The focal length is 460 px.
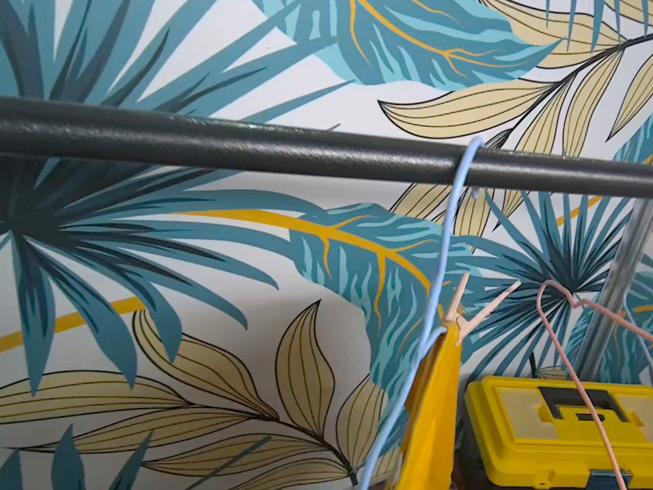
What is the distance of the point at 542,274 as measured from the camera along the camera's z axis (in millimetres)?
757

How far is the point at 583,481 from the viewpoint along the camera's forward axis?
600 mm

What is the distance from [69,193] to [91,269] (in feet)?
0.23

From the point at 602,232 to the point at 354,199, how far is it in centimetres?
51.9

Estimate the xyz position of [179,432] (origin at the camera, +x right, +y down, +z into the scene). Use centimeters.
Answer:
(-17.1, 21.2, 58.5)

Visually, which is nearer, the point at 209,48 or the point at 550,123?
the point at 209,48

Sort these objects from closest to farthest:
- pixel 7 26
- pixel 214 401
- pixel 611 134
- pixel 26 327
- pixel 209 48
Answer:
1. pixel 7 26
2. pixel 209 48
3. pixel 26 327
4. pixel 214 401
5. pixel 611 134

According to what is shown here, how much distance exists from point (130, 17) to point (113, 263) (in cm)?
20.7

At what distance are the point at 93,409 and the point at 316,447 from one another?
0.31 m

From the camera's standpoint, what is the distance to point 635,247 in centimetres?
78.5

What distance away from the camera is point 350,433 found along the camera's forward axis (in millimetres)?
717

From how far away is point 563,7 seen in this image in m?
0.55

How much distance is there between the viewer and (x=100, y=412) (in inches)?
21.05

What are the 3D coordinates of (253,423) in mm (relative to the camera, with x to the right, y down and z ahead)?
(-91, 222, 628)

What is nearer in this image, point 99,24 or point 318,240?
point 99,24

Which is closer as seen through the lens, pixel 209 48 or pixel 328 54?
pixel 209 48

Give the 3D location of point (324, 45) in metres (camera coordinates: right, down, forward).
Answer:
(0.002, -0.185, 0.466)

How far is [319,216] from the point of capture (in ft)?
1.78

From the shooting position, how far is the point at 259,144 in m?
0.16

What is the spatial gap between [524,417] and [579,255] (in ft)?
1.00

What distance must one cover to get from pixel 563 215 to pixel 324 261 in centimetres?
42.4

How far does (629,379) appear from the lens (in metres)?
0.83

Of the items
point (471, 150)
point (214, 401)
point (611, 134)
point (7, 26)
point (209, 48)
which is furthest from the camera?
point (611, 134)
